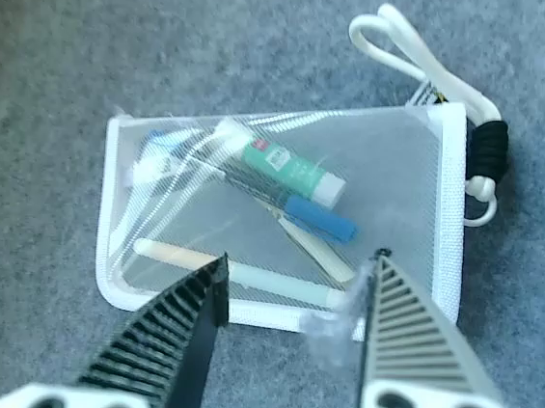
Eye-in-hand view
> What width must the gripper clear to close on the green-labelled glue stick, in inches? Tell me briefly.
About 0.8 inches across.
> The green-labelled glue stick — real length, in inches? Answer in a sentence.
I make the green-labelled glue stick about 3.6 inches.
